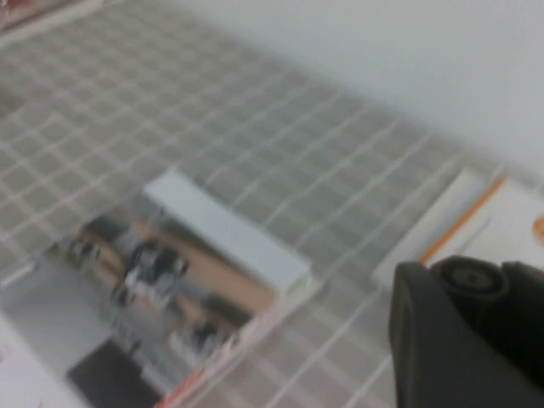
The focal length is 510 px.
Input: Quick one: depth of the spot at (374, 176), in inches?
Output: 24.2 inches
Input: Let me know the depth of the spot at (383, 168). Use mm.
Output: 624 millimeters
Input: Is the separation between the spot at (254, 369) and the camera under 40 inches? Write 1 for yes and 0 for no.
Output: 1
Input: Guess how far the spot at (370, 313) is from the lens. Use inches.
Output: 19.1 inches
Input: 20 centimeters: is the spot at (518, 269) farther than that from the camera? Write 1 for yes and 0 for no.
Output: 0
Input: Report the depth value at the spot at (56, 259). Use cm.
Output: 51.7 centimeters
